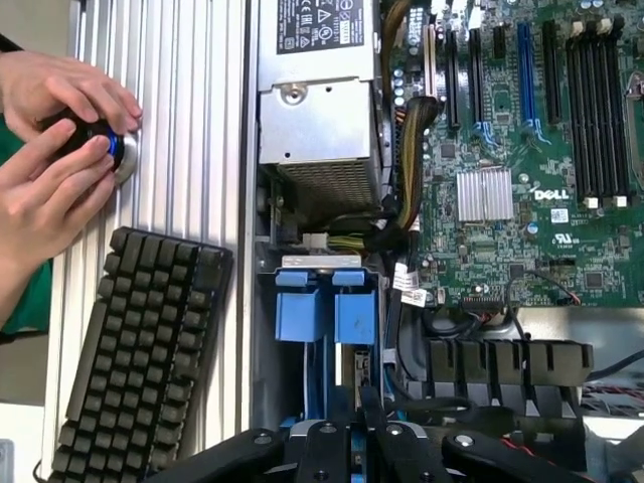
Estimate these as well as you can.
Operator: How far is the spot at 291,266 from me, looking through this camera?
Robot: Roughly 0.220 metres.
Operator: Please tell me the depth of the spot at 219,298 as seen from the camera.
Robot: Its depth is about 0.377 metres.
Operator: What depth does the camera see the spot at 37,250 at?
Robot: 0.388 metres, roughly.
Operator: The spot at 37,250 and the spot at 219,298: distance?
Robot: It comes to 0.190 metres.
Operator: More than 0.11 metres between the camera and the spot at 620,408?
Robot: yes
